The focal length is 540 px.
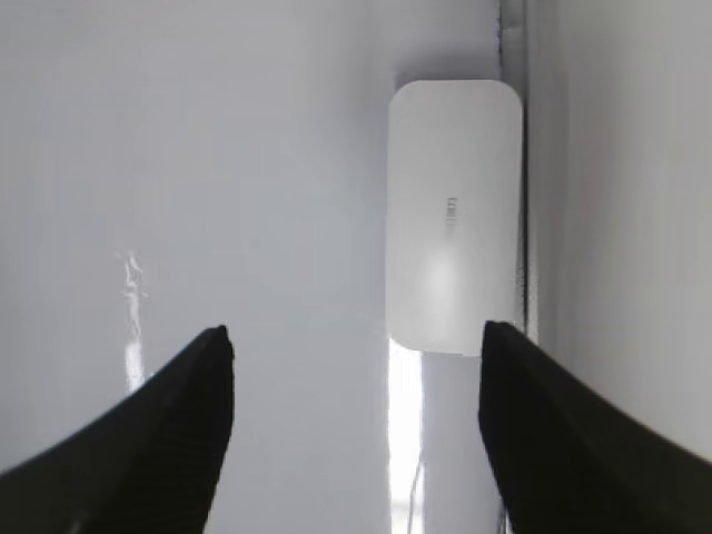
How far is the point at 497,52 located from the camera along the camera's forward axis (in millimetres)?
281

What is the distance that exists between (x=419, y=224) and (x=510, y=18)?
0.374 ft

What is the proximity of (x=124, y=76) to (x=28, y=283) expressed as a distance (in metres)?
0.141

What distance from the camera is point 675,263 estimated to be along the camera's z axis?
282mm

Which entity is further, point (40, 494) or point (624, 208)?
point (624, 208)

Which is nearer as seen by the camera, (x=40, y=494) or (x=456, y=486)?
(x=40, y=494)

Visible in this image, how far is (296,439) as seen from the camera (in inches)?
12.64

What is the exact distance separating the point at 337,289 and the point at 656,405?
18.0cm

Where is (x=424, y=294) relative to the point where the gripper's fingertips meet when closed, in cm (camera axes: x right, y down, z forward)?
(3.5, -0.1, 15.8)

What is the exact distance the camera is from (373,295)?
305 millimetres

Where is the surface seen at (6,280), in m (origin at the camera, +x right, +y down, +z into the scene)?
(-0.219, 0.021, 0.342)

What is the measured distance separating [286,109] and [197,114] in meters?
0.052

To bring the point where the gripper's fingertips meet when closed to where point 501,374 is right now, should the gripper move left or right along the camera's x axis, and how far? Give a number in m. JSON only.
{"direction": "right", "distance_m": 0.029}

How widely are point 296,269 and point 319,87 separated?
0.102m

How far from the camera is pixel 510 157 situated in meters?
0.263

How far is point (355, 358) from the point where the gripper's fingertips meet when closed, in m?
0.193

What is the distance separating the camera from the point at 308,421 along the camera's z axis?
31.9 centimetres

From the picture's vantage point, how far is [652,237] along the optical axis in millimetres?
283

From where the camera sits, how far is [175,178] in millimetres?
318

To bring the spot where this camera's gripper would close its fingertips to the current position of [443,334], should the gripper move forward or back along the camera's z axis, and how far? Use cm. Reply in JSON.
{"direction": "forward", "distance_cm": 15.9}

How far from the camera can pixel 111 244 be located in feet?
1.077

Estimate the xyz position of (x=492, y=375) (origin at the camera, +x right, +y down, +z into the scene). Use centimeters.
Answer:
(2.7, 2.6, 11.0)

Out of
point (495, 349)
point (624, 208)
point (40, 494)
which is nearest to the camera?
point (40, 494)

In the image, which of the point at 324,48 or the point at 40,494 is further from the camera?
the point at 324,48

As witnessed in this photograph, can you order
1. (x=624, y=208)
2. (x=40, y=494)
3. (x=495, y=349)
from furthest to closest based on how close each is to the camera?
(x=624, y=208), (x=495, y=349), (x=40, y=494)

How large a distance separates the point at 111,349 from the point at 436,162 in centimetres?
22.5

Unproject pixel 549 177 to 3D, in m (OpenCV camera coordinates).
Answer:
(0.100, -0.036, 0.287)
